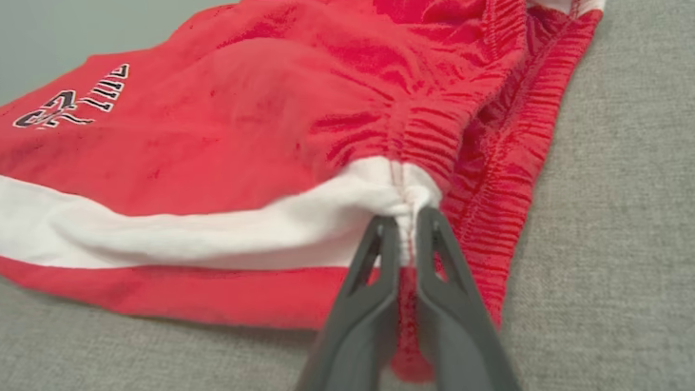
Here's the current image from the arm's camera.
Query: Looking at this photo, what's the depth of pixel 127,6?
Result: Approx. 76.3cm.
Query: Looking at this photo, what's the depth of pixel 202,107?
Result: Approx. 19.9cm.
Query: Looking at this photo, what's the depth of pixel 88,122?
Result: Approx. 22.8cm.
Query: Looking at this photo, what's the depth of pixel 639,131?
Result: Approx. 15.0cm.
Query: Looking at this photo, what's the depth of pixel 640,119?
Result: Approx. 15.3cm.
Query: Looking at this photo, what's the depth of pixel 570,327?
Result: Approx. 11.6cm.
